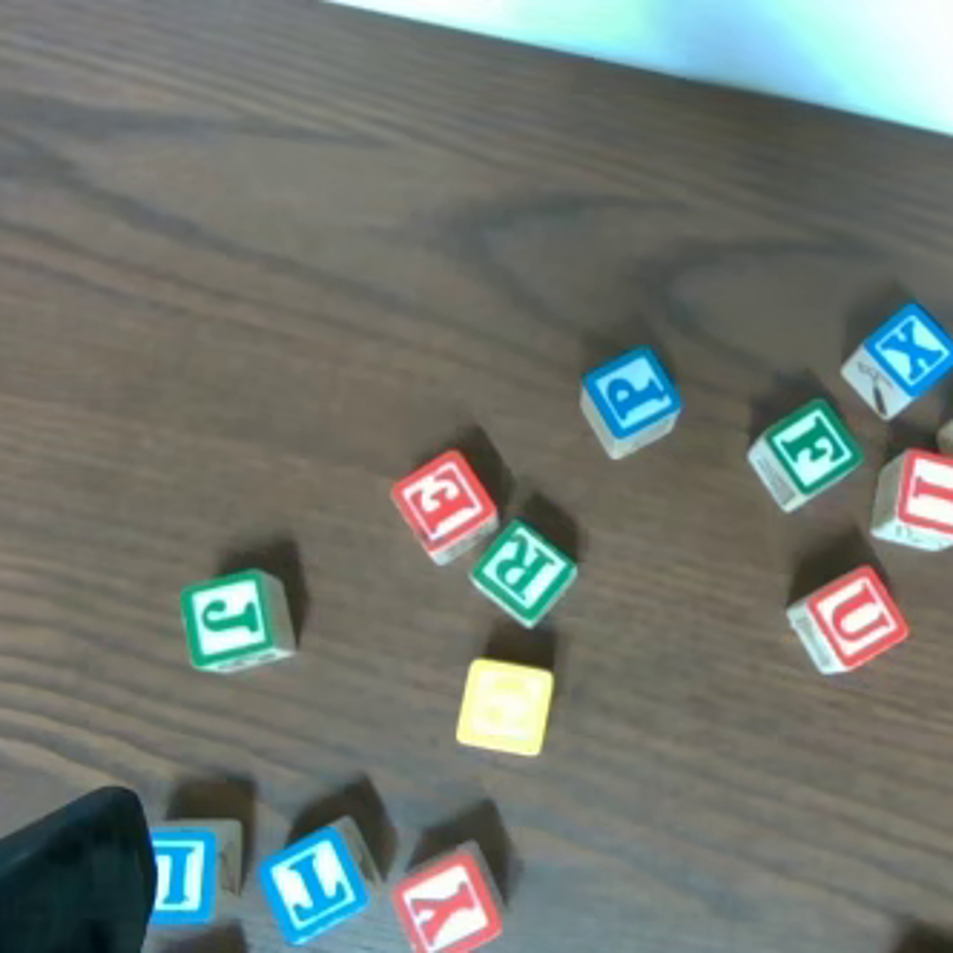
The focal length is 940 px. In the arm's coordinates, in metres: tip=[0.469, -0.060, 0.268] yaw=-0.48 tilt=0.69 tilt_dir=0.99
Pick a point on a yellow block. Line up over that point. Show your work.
Yellow block: pixel (509, 687)
Going straight down, the gripper lands at: (539, 765)
Offset right in the picture ≈ -0.012 m
Offset up in the picture ≈ 0.028 m
Picture right, in the arm's axes = (cos(yaw), sin(yaw)) = (cos(-0.48), sin(-0.48)) = (0.887, -0.462)
Picture up, in the arm's axes = (-sin(yaw), cos(yaw)) = (0.462, 0.887)
Move = offset right × picture right + offset up × picture up = -0.012 × (0.887, -0.462) + 0.028 × (0.462, 0.887) = (0.002, 0.030) m
Target = tip + move = (0.469, -0.060) + (0.002, 0.030) = (0.471, -0.030) m
Distance to move = √(0.002² + 0.030²) = 0.030 m
Lined up before moving (within 0.02 m)? 0.030 ≥ 0.02, so no
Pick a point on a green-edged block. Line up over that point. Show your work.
Green-edged block: pixel (526, 569)
Going straight down, the gripper lands at: (539, 765)
Offset right in the picture ≈ -0.007 m
Offset up in the picture ≈ 0.070 m
Picture right, in the arm's axes = (cos(yaw), sin(yaw)) = (cos(-0.48), sin(-0.48)) = (0.887, -0.462)
Picture up, in the arm's axes = (-sin(yaw), cos(yaw)) = (0.462, 0.887)
Move = offset right × picture right + offset up × picture up = -0.007 × (0.887, -0.462) + 0.070 × (0.462, 0.887) = (0.026, 0.065) m
Target = tip + move = (0.469, -0.060) + (0.026, 0.065) = (0.495, 0.005) m
Distance to move = √(0.026² + 0.065²) = 0.070 m
Lined up before moving (within 0.02 m)? 0.070 ≥ 0.02, so no
